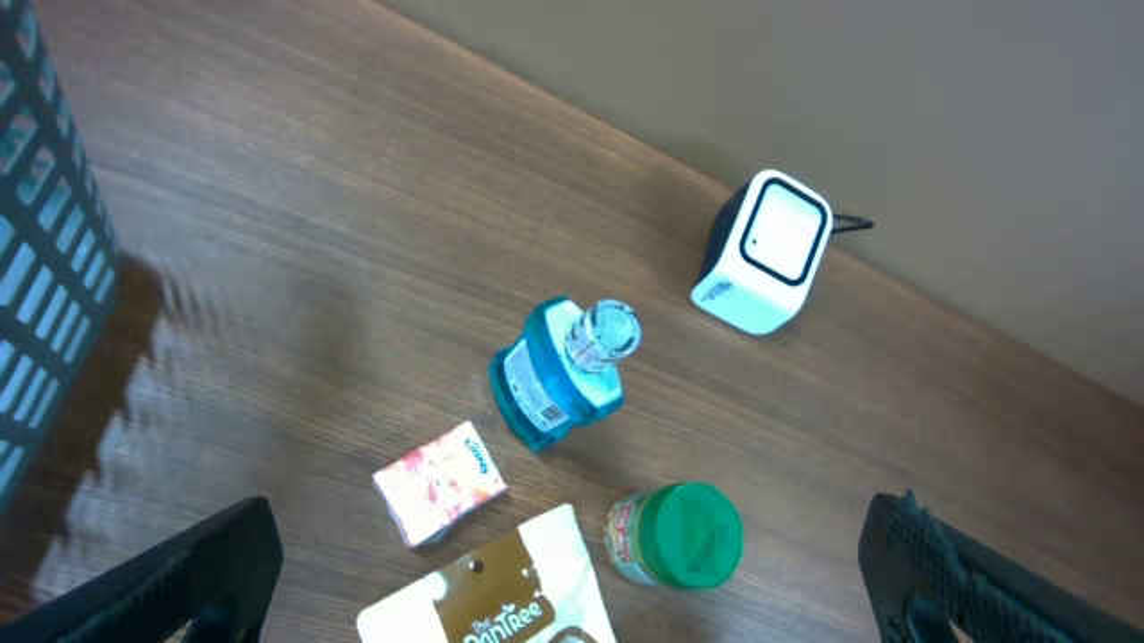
What is the longest dimension of the jar? (Unit: centimetres) A rough figure will do.
Answer: 10 centimetres
what is distance of the jar to the camera
(Unit: centimetres) A rough figure will do.
Answer: 36 centimetres
How far is the blue mouthwash bottle at <558, 392> located from the jar at <672, 536>? (Unit: centimetres) A rough figure will do.
Answer: 12 centimetres
